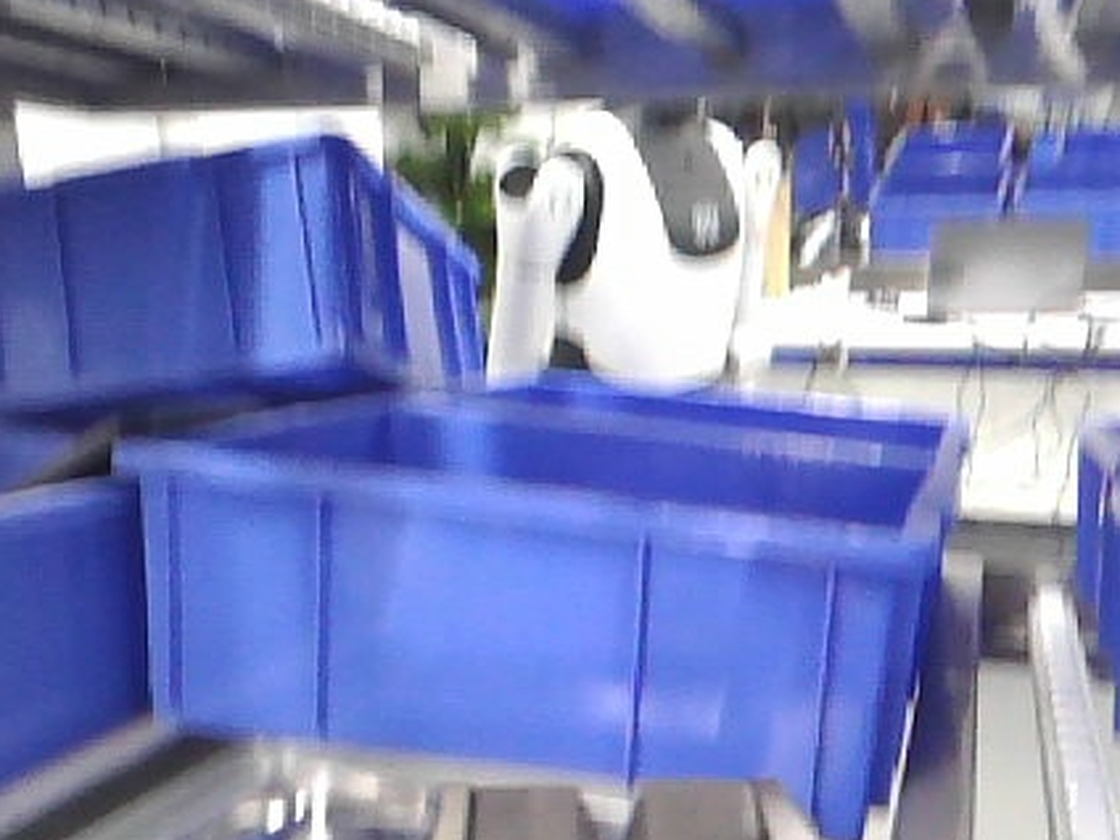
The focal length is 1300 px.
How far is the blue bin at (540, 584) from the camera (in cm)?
74.8
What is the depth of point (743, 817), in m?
0.11
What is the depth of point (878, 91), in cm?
107.3
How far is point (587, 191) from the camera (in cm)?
169.1
